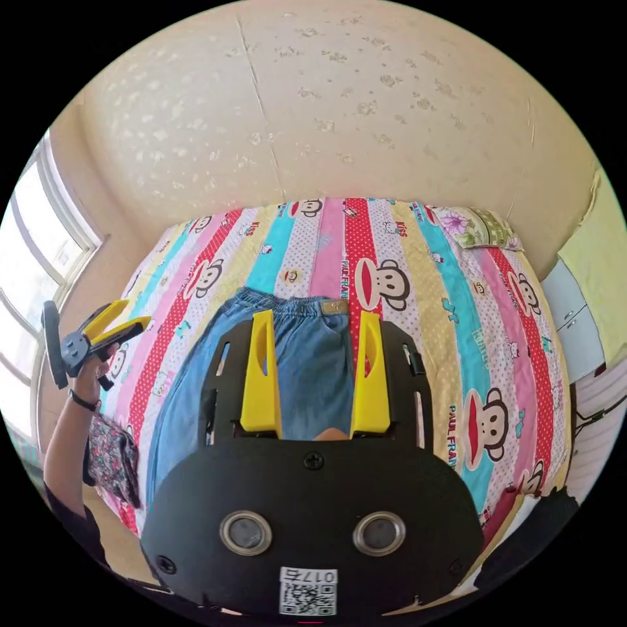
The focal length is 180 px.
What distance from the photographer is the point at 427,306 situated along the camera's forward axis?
1.479ft

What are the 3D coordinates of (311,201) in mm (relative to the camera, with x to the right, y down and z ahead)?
(-9, -569, 779)

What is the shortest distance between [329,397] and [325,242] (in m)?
0.51

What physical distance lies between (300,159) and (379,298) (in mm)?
695

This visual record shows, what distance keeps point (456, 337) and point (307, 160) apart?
87.1cm

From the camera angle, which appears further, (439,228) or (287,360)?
(439,228)

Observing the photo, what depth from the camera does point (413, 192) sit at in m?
0.66

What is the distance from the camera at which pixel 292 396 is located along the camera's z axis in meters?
0.38

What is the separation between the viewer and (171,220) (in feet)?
2.93

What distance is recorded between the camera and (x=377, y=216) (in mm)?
672

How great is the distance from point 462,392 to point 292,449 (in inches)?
18.90

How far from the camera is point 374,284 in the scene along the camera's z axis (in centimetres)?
50.9

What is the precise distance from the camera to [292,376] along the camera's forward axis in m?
0.41

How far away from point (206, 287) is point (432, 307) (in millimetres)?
733

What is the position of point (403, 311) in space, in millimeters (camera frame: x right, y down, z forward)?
(240, -21, 453)

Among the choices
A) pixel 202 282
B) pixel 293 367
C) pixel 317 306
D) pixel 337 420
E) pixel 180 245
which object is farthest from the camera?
pixel 180 245

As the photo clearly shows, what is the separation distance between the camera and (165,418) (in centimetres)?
35.5

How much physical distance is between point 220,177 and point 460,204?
1207 millimetres

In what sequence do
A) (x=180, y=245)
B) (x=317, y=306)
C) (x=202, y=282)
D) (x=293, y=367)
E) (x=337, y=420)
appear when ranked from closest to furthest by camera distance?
(x=337, y=420), (x=293, y=367), (x=317, y=306), (x=202, y=282), (x=180, y=245)

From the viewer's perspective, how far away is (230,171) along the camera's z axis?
2.177 ft

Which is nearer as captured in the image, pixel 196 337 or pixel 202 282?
pixel 196 337

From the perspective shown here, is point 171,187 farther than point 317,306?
Yes

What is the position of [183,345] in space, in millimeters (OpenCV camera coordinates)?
(-394, 77, 472)
